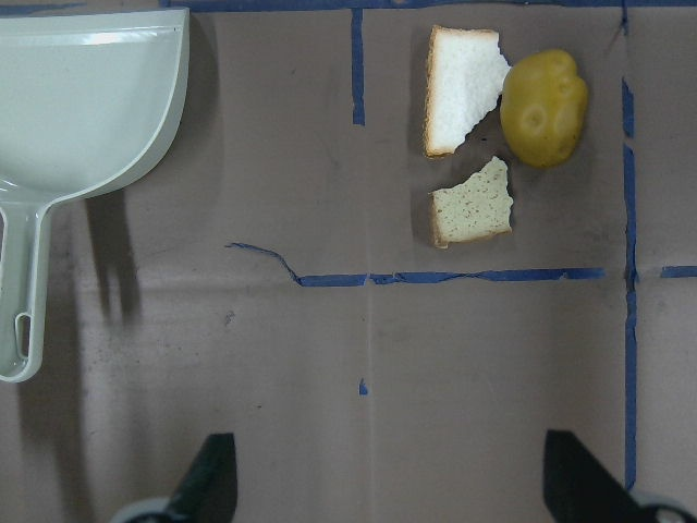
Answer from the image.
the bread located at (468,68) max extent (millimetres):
94
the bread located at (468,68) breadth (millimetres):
60
